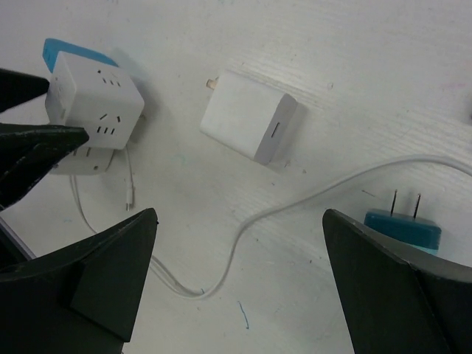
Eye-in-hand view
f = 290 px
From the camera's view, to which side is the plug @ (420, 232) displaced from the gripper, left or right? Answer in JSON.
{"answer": "right"}
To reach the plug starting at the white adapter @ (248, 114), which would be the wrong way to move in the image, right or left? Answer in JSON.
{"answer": "left"}
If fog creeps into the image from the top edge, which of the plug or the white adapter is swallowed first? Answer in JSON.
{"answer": "the white adapter"}
